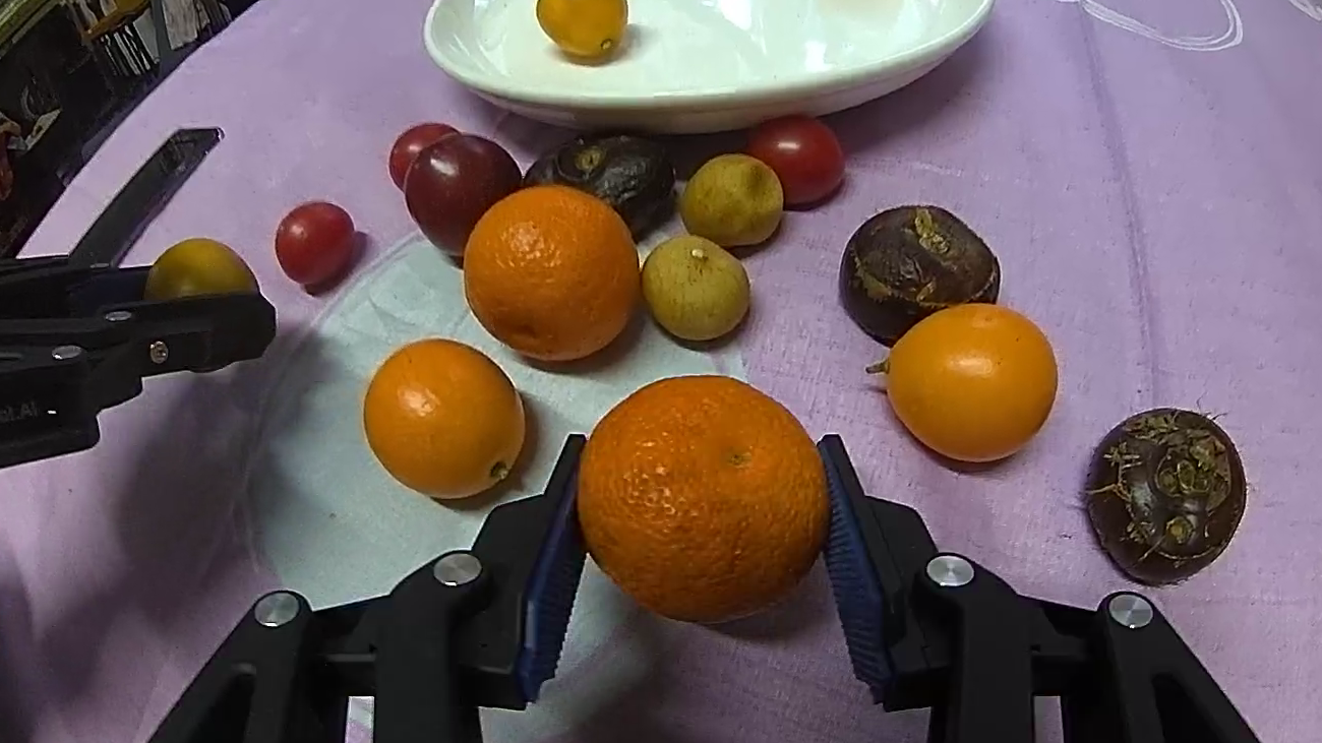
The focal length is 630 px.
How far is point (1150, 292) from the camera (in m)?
0.155
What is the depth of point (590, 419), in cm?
15.4
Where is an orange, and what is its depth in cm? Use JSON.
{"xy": [704, 496], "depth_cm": 9.0}
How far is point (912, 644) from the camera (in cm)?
6.6
